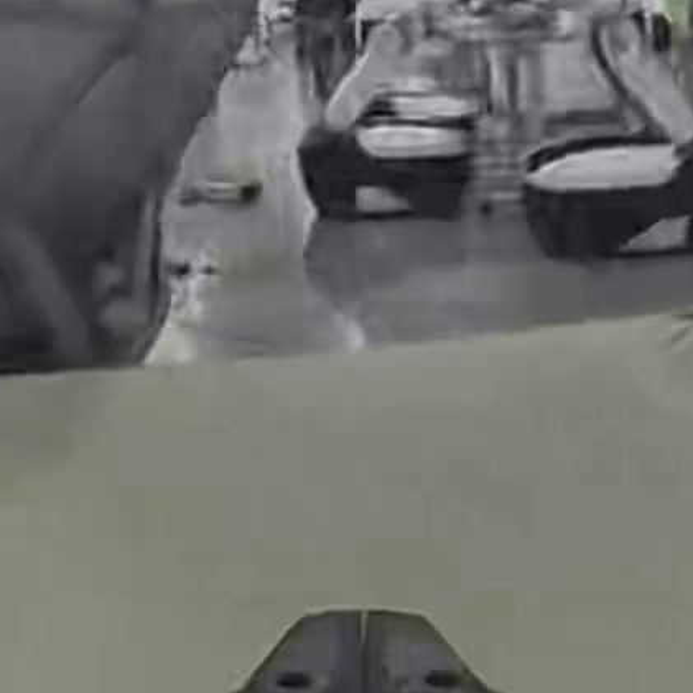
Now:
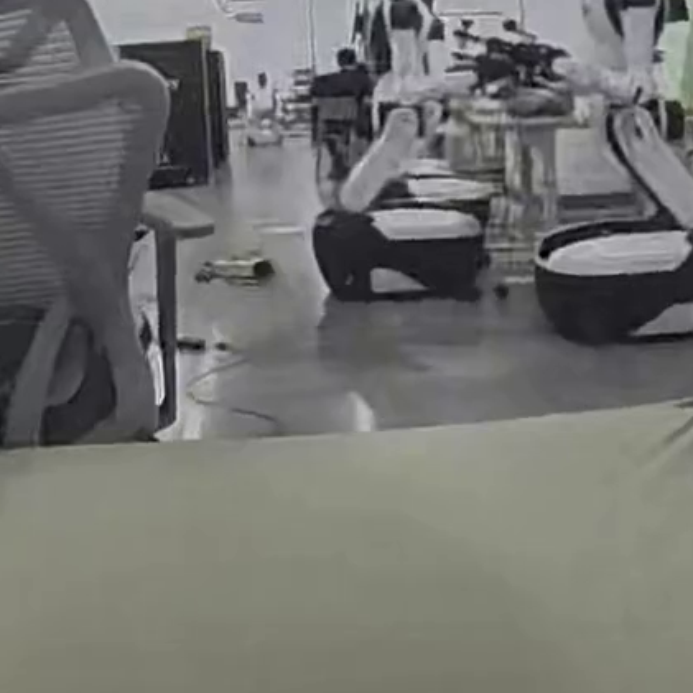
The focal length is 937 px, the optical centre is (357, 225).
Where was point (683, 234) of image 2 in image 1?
[670, 149]
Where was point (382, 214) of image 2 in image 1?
[367, 133]
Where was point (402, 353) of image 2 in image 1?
[389, 272]
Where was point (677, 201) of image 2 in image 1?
[664, 115]
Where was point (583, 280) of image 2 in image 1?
[570, 195]
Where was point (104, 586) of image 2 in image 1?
[89, 515]
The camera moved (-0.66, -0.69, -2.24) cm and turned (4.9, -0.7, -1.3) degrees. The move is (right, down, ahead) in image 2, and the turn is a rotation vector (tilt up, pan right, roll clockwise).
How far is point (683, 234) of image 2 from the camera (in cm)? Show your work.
In image 1: (670, 149)
Lens distortion: too large to triangulate
Depth by eye ~ 302.4 cm
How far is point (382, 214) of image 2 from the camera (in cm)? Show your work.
In image 1: (367, 133)
Lens distortion: small
Corrected for the turn = (367, 133) rotated by (-4.9, 0.7, 1.3) degrees = (380, 214)
Shift in x = 380 - 382 = -2 px, too small to triangulate
Depth by eye ~ 387.4 cm
